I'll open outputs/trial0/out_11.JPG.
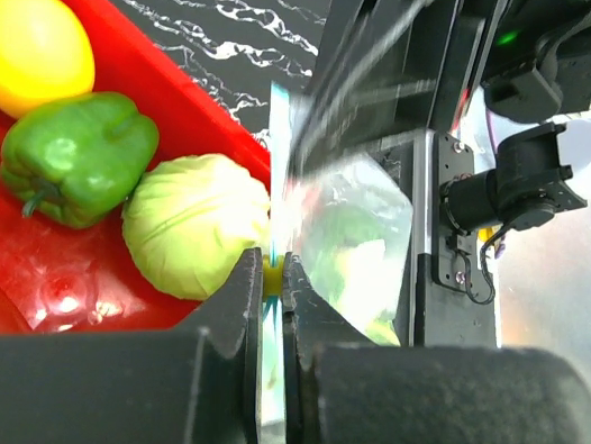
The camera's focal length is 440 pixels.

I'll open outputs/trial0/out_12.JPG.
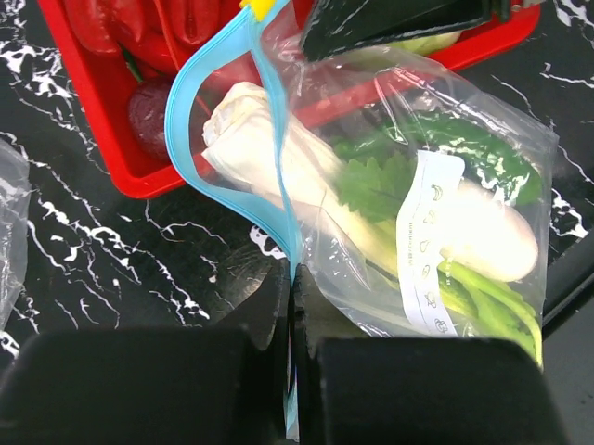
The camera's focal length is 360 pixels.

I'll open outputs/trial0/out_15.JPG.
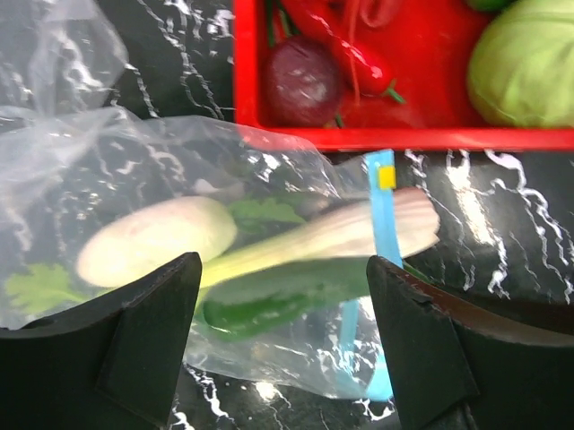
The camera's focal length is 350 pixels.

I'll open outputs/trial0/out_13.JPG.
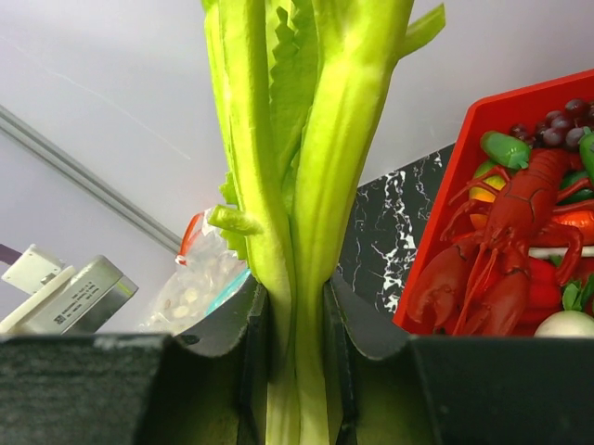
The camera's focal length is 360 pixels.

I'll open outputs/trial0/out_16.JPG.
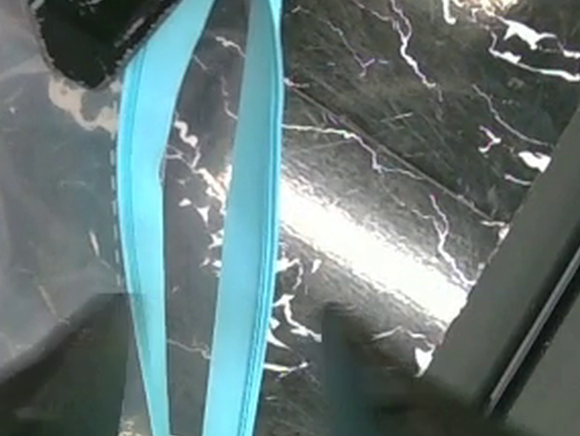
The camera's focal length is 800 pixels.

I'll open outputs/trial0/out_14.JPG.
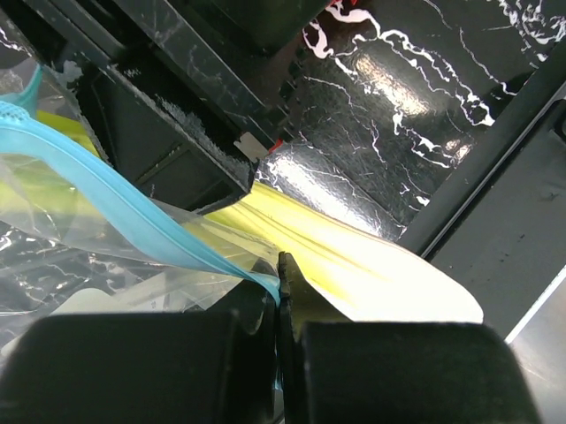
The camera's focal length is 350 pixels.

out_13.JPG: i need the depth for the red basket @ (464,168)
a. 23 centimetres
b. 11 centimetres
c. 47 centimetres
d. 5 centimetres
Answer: c
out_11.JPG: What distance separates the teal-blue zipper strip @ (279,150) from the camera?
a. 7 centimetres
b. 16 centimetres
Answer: b
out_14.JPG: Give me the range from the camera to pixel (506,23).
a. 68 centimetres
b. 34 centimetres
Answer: b
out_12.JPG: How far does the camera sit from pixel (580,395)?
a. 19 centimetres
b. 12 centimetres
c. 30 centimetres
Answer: c
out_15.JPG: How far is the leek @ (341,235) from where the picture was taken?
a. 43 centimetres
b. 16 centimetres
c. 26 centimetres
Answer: c
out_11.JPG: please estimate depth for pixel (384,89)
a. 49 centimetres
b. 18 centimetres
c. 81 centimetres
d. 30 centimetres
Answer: b
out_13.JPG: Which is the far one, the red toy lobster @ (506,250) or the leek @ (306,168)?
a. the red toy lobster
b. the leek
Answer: a
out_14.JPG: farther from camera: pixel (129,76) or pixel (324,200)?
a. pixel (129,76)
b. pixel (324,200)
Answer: b
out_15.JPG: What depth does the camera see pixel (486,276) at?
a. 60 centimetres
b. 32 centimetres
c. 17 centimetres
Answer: b
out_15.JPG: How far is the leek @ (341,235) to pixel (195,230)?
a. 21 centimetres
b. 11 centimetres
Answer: b
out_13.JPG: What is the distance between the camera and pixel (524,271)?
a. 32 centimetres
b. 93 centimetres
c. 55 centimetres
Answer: a
